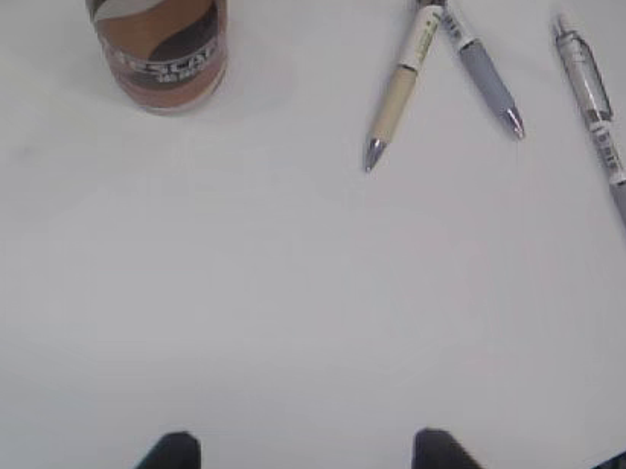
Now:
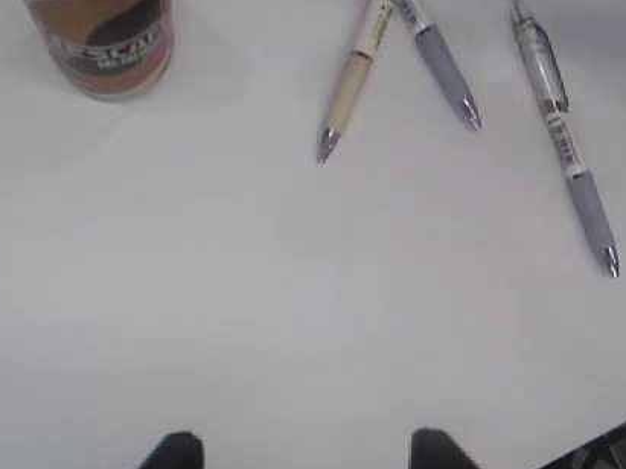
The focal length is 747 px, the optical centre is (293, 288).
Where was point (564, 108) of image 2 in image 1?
[607, 118]
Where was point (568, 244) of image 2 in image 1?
[613, 251]
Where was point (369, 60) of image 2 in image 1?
[414, 72]
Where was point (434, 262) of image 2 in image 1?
[479, 268]
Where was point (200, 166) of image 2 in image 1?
[251, 176]
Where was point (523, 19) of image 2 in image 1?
[565, 32]
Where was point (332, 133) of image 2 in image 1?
[379, 143]
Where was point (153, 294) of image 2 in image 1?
[205, 298]
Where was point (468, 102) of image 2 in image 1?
[512, 113]
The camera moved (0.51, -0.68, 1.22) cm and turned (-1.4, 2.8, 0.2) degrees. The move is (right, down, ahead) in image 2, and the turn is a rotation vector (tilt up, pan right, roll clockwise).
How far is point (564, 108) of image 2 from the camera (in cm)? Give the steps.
Same point in image 1: (607, 118)
Lens distortion: small
Without the rotation = (607, 118) rotated by (1.4, -2.8, -0.2) degrees = (566, 101)
Parallax in y = 101 − 108 = -7 px, too small to triangulate
Depth ≈ 38.7 cm
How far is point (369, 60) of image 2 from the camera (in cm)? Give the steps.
Same point in image 1: (414, 72)
Lens distortion: small
Without the rotation = (414, 72) rotated by (1.4, -2.8, -0.2) degrees = (377, 53)
Parallax in x = 377 − 369 = 8 px, too small to triangulate
Depth ≈ 36.7 cm
